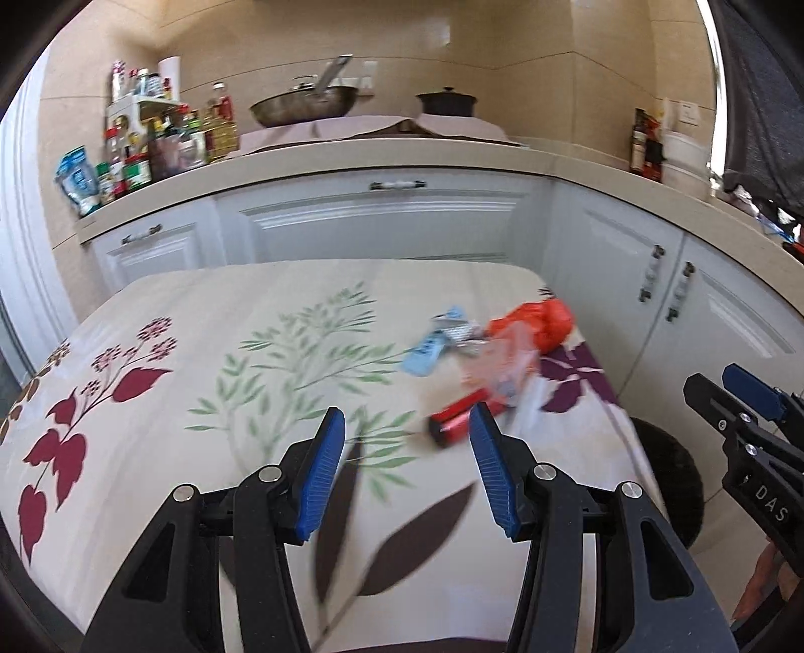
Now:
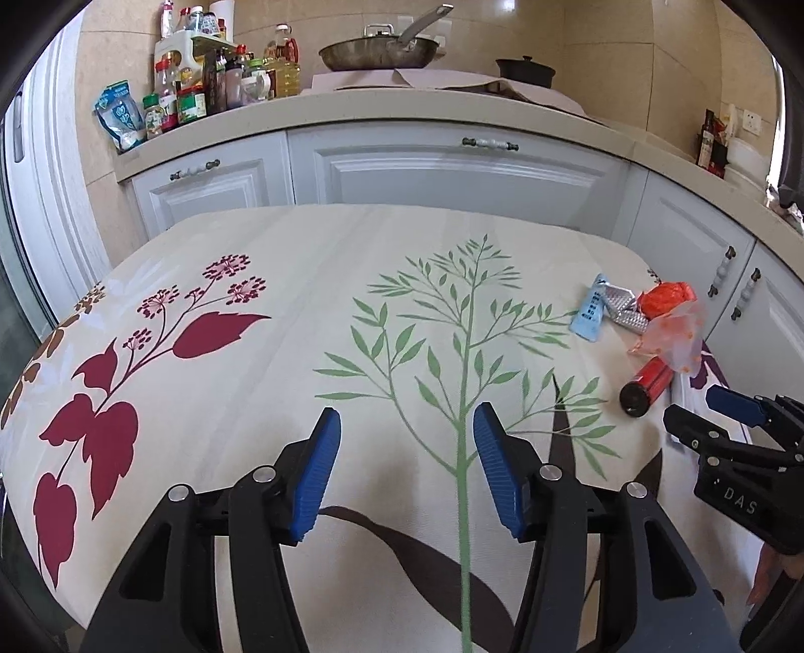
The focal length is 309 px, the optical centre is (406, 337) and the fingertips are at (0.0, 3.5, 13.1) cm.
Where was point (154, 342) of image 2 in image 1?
[101, 390]
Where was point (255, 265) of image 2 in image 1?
[172, 327]
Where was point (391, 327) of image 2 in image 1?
[244, 376]
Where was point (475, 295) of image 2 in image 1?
[322, 343]
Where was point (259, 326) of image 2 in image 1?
[164, 378]
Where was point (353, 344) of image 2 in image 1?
[215, 390]
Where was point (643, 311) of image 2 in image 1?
[488, 338]
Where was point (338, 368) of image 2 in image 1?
[202, 408]
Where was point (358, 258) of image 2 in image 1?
[243, 317]
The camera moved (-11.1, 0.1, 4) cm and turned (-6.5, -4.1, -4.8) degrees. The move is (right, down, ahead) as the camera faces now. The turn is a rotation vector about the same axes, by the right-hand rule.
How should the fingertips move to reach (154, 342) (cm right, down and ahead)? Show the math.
Same point in image 1: (101, 390)
Lens distortion: too large to triangulate
Depth: about 19.3 cm
Right of the camera: about -20.9 cm
Down from the camera: about 0.4 cm
From the fingertips = (right, down, depth) - fingertips = (-20.9, 0.4, 19.3) - (0.0, 3.5, 13.1) = (-20.9, -3.1, 6.2) cm
Is that point where the fingertips would close? no
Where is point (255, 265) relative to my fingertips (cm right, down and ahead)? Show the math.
Same point in image 1: (172, 327)
Lens distortion: too large to triangulate
Depth: about 27.7 cm
Right of the camera: about -15.1 cm
Down from the camera: about -7.2 cm
From the fingertips = (right, down, depth) - fingertips = (-15.1, -7.2, 27.7) - (0.0, 3.5, 13.1) = (-15.1, -10.7, 14.6) cm
Is that point where the fingertips would close? no
